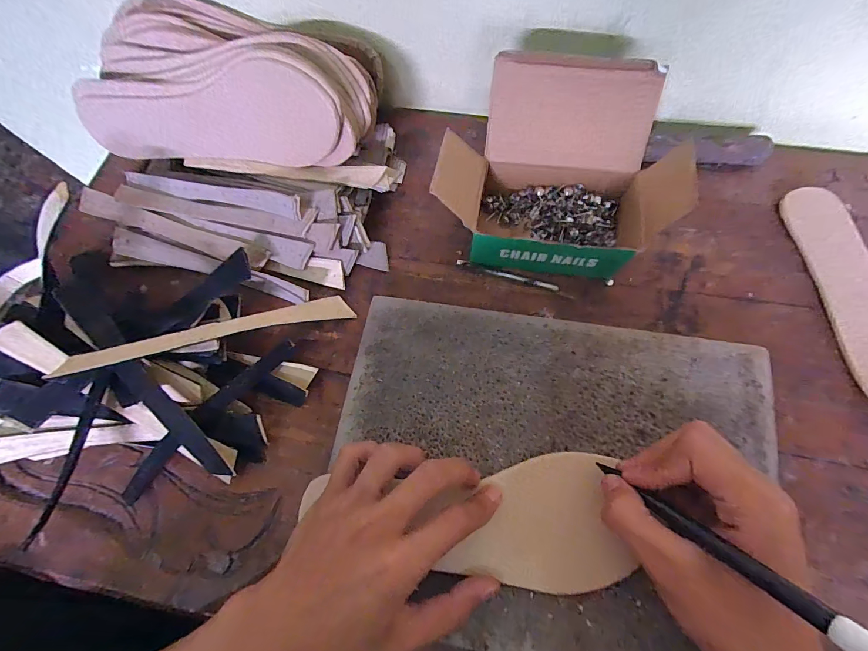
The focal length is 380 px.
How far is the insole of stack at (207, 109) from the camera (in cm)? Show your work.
Edge pixels: (74, 104), (338, 115)
True span: about 21.6 cm
Apparent span = sqrt((338 - 74)^2 + (115 - 104)^2) = 264 px
Distance = focal length * true span / apparent span = 380 * 21.6 / 264 = 31.1 cm
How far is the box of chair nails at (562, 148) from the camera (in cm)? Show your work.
Edge pixels: (429, 186), (698, 186)
True span: about 20.6 cm
Apparent span = 698 - 429 = 269 px
Distance = focal length * true span / apparent span = 380 * 20.6 / 269 = 29.1 cm
